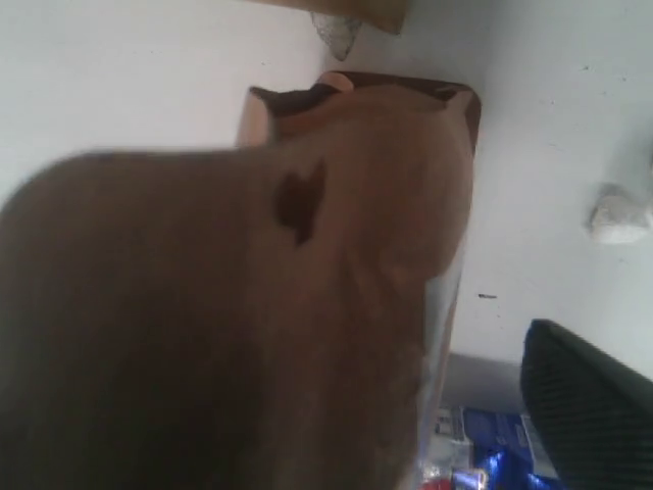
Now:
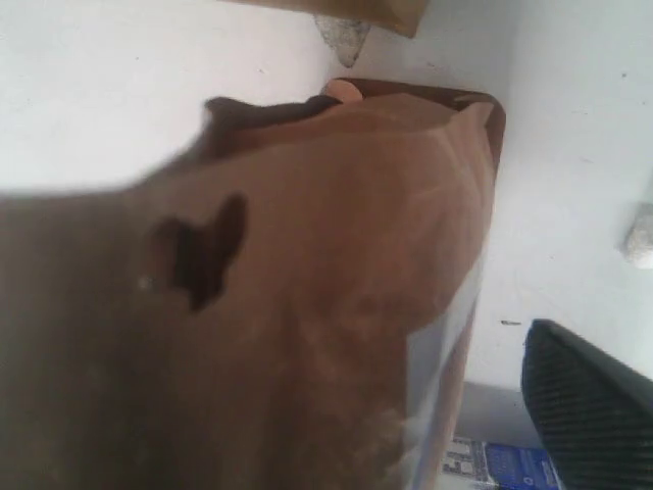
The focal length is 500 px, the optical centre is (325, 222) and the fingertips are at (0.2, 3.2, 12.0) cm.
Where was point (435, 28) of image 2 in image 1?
[418, 25]
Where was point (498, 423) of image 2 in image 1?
[475, 390]
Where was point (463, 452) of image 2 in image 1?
[443, 415]
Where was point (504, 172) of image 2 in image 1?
[481, 156]
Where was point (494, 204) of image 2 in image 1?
[472, 186]
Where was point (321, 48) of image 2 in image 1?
[317, 43]
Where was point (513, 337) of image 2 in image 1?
[489, 310]
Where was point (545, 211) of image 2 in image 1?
[517, 192]
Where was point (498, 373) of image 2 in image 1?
[476, 343]
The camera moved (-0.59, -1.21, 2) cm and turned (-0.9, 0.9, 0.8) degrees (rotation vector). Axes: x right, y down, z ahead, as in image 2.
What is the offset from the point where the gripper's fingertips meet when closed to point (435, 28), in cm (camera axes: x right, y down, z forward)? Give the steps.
Same point in image 1: (418, 25)
Lens distortion: small
Corrected for the turn = (418, 25) rotated by (0.9, -0.9, -0.8) degrees = (408, 15)
Parallax in x = 408 - 435 = -27 px
Pixels from centre = 408 - 325 = 83 px
Depth = (focal length * move right - pixels from centre * move ahead) / parallax = (500 * (-0.59) - 83 * 2) / (-27) = (-295 - 166) / (-27) = -461 / (-27) = 17.1 cm
Right of the camera = (x - centre x) * depth / focal length = (435 - 325) * 17.1 / 500 = 3.8 cm
Down from the camera = (y - centre y) * depth / focal length = (28 - 222) * 17.1 / 500 = -6.6 cm
From the fingertips = (right, down, depth) - fingertips = (3.8, -6.6, 17.1) - (0.2, 3.2, 12.0) = (3.6, -9.8, 5.1) cm
Would the fingertips close on that exact spot? no
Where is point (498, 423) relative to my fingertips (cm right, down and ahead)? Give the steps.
Same point in image 1: (475, 390)
Lens distortion: small
Corrected for the turn = (475, 390) rotated by (0.9, -0.9, -0.8) degrees = (468, 379)
Parallax in y = 379 - 423 = -44 px
Pixels from centre = 379 - 222 = 157 px
Depth = (focal length * move down - pixels from centre * move ahead) / parallax = (500 * (-1.21) - 157 * 2) / (-44) = (-605 - 314) / (-44) = -919 / (-44) = 20.9 cm
Right of the camera ≈ 7.1 cm
Down from the camera ≈ 8.3 cm
From the fingertips = (right, down, depth) - fingertips = (7.1, 8.3, 20.9) - (0.2, 3.2, 12.0) = (6.9, 5.1, 8.9) cm
Would the fingertips close on that exact spot? no
